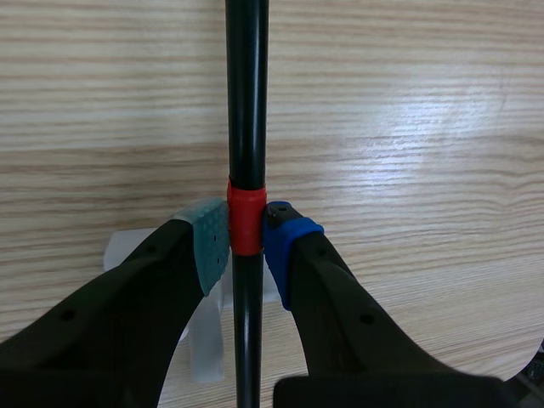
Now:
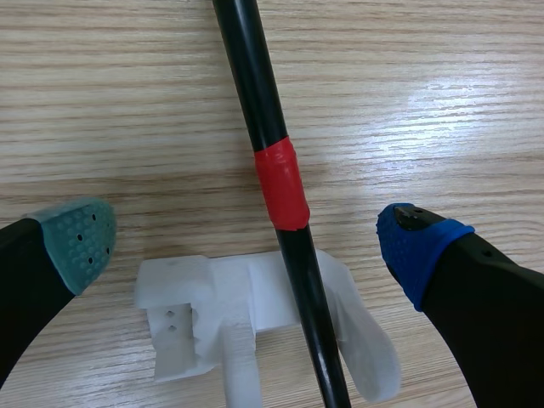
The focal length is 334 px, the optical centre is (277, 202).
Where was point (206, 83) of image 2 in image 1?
[174, 61]
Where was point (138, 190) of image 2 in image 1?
[111, 162]
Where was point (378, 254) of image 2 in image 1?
[345, 231]
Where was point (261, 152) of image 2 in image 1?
moved
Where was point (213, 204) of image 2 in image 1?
[183, 177]
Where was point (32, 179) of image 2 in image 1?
[7, 149]
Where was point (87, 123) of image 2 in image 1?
[61, 96]
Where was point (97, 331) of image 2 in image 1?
hidden
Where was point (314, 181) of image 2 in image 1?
[278, 156]
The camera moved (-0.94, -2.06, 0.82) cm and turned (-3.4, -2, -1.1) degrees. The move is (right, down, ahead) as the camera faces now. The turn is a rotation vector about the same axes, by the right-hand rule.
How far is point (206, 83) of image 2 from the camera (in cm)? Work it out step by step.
Same point in image 1: (174, 61)
Lens distortion: small
With the camera's turn undone = (174, 61) rotated by (3.4, 2, 1.1) degrees = (187, 37)
Shift in y = 37 - 83 = -46 px
Pixels from centre = 37 - 202 = -165 px
Depth = (focal length * move down - pixels from centre * move ahead) / shift = (334 * (-2.06) - (-165) * 0.82) / (-46) = (-688.04 - (-135.3)) / (-46) = -552.74 / (-46) = 12.0 cm
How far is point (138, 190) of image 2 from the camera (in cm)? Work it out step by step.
Same point in image 1: (111, 162)
Lens distortion: small
With the camera's turn undone = (111, 162) rotated by (3.4, 2, 1.1) degrees = (125, 140)
Shift in y = 140 - 190 = -50 px
Pixels from centre = 140 - 202 = -62 px
Depth = (focal length * move down - pixels from centre * move ahead) / shift = (334 * (-2.06) - (-62) * 0.82) / (-50) = (-688.04 - (-50.84)) / (-50) = -637.2 / (-50) = 12.7 cm
